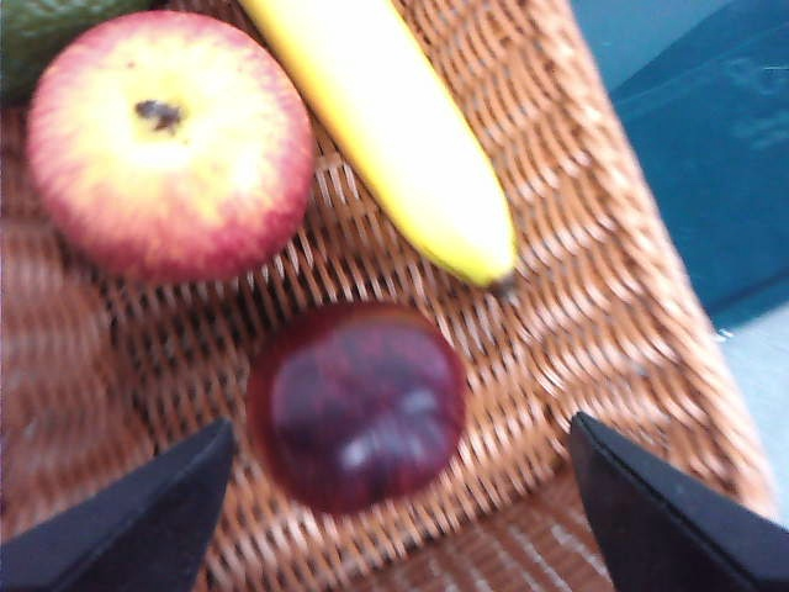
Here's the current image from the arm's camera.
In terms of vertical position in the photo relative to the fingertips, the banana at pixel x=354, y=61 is further up.
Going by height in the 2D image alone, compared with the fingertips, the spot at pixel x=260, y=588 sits lower.
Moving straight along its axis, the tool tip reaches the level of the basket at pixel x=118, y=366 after 0.053 metres.
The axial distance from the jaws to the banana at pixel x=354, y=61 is 0.073 metres.
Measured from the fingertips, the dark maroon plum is 0.016 metres away.
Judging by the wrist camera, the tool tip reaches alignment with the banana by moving up.
